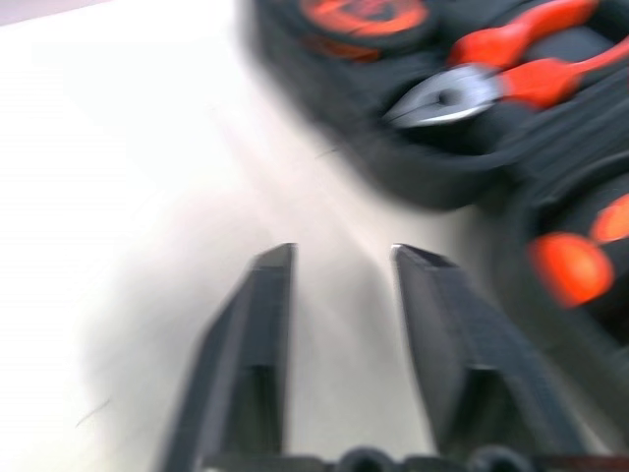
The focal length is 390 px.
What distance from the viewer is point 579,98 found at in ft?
0.379

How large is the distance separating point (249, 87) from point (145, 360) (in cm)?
11.2

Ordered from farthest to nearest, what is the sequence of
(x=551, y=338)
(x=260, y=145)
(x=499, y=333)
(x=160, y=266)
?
1. (x=260, y=145)
2. (x=160, y=266)
3. (x=551, y=338)
4. (x=499, y=333)

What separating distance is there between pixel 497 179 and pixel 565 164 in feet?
0.058

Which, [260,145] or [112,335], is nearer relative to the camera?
[112,335]

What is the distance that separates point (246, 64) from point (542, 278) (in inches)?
5.52

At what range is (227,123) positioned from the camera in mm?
151

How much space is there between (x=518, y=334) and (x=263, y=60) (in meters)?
0.139

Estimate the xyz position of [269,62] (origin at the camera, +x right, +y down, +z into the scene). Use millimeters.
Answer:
(-17, -67, 149)

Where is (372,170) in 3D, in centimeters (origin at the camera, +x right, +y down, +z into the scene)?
(1.9, -2.1, 12.5)

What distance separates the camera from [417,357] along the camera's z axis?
79 mm

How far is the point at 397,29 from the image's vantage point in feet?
0.432

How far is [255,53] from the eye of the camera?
166mm

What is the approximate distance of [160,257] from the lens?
4.74 inches

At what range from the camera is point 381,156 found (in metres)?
0.121

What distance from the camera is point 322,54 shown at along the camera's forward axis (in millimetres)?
129

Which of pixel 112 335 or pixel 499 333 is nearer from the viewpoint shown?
pixel 499 333

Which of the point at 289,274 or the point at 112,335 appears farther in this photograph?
the point at 112,335

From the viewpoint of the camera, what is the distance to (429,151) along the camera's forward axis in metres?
0.116

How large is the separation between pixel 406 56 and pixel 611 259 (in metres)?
0.088

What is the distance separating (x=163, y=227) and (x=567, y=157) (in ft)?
0.401

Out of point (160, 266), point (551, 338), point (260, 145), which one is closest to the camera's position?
point (551, 338)

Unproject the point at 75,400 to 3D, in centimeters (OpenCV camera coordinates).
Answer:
(-6.2, 4.2, 9.9)
